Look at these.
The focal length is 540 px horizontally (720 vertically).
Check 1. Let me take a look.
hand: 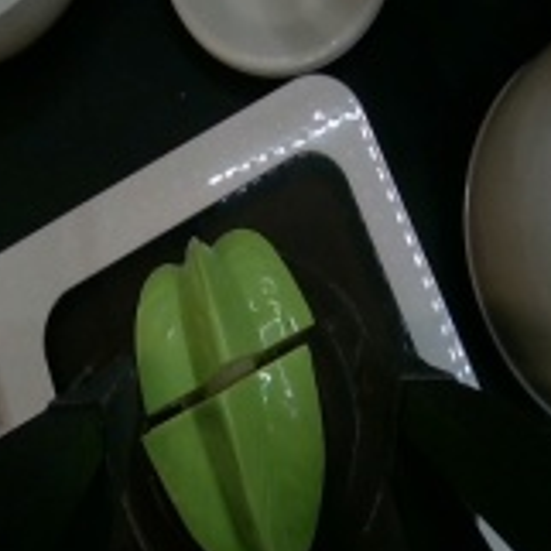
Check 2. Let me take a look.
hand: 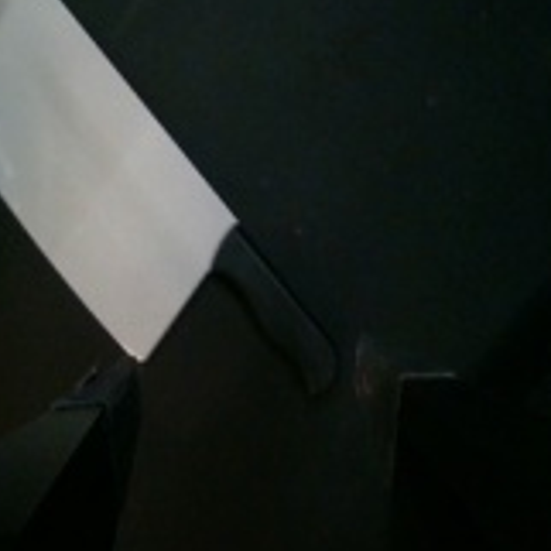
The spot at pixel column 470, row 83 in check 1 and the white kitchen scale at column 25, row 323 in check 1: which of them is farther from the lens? spot at pixel column 470, row 83 in check 1
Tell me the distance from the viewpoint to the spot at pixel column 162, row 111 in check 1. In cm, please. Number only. 25
